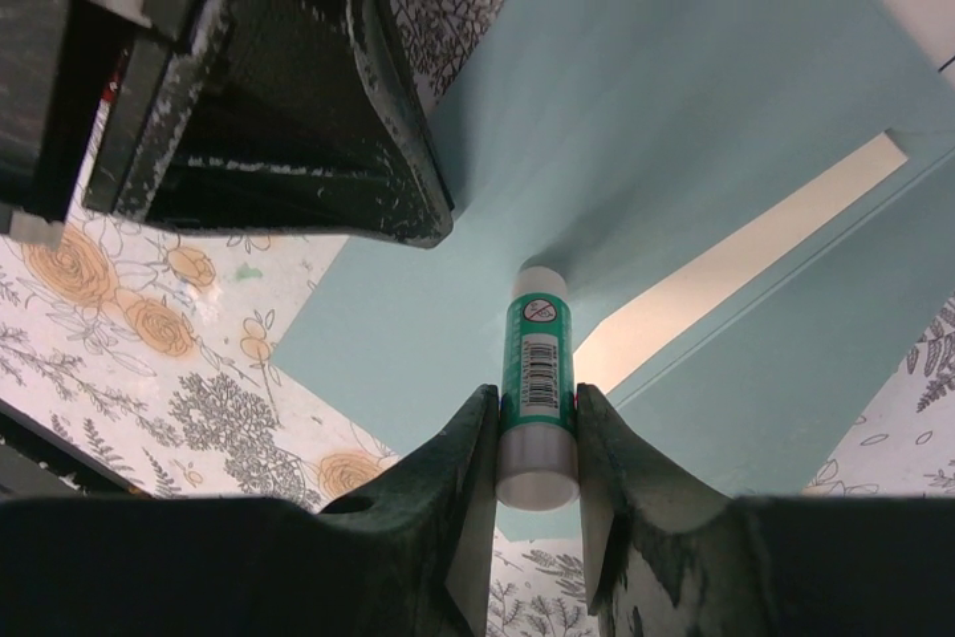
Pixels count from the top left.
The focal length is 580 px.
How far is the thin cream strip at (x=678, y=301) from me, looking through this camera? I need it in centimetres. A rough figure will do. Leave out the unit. 18
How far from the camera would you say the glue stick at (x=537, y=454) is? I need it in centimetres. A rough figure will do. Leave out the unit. 13
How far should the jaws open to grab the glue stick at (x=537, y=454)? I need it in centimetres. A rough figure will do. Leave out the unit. 2
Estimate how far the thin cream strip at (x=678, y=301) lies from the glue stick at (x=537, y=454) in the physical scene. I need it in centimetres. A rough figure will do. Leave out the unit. 8
